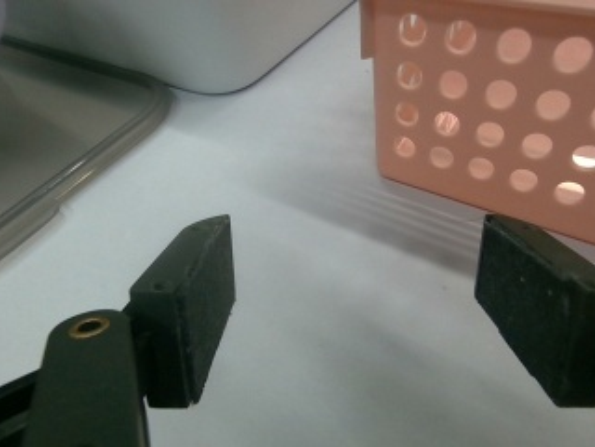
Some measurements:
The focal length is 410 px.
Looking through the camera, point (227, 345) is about 13.7 centimetres away.
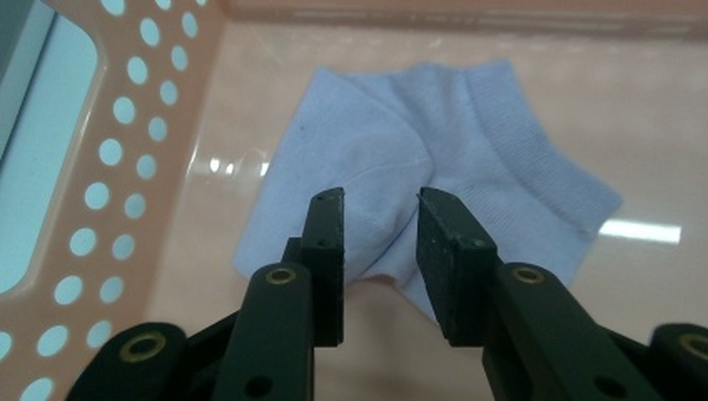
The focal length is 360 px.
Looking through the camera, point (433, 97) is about 13.3 centimetres away.
